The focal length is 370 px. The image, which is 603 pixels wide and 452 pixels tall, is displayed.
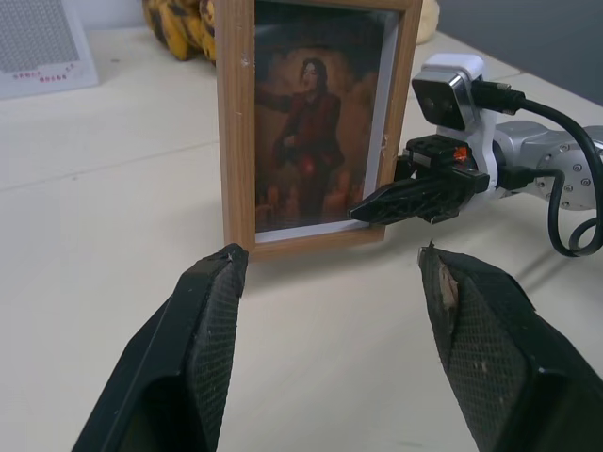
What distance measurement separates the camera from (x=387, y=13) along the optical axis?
8.25 inches

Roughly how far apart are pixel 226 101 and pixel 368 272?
0.167 meters

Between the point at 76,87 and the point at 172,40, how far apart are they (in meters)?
0.145

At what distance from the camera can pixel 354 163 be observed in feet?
0.820

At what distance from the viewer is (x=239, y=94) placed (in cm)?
19.4

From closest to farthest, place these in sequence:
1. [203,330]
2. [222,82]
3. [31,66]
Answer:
[203,330]
[222,82]
[31,66]

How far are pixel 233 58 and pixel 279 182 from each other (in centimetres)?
7.7

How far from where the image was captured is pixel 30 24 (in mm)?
394

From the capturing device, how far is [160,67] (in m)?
0.517

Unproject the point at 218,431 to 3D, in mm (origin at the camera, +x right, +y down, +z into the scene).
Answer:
(-17, 40, 75)

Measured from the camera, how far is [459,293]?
0.080 m

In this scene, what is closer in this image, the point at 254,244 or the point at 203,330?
the point at 203,330

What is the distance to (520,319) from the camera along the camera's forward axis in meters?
0.065

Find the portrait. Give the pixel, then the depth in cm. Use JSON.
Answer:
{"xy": [307, 122], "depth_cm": 22.3}

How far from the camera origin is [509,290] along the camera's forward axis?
72 mm

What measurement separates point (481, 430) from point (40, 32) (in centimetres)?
52.5

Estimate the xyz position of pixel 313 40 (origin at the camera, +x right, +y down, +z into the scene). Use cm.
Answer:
(0.6, -10.4, 20.4)

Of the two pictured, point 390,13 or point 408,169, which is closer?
point 390,13
